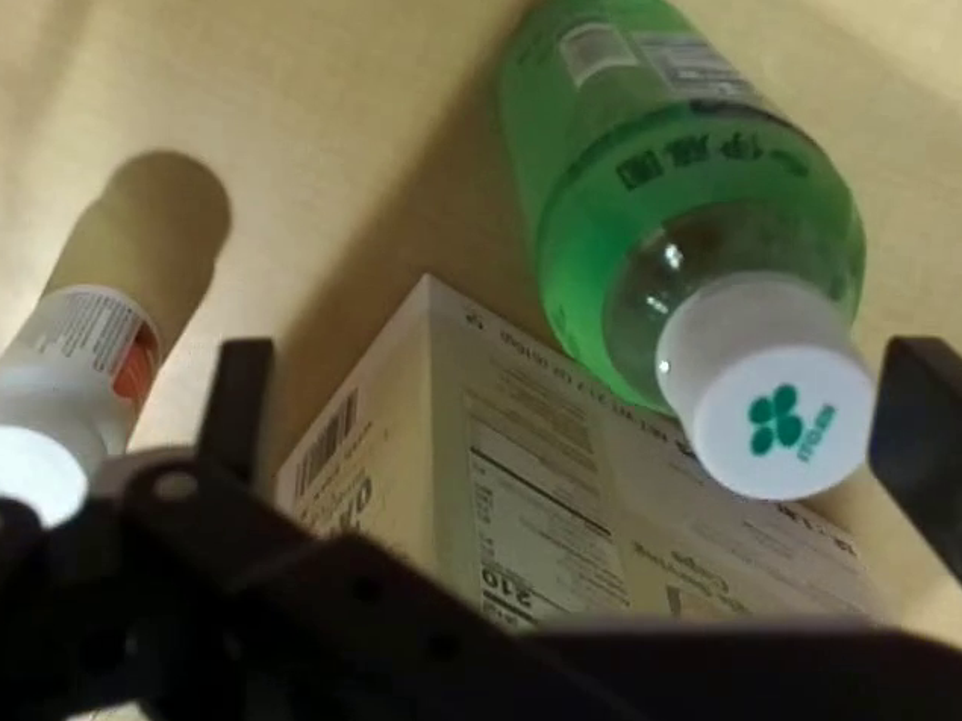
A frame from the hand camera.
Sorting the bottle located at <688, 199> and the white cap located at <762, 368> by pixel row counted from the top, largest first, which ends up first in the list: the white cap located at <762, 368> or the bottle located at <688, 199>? the white cap
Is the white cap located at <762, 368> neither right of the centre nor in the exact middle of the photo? no
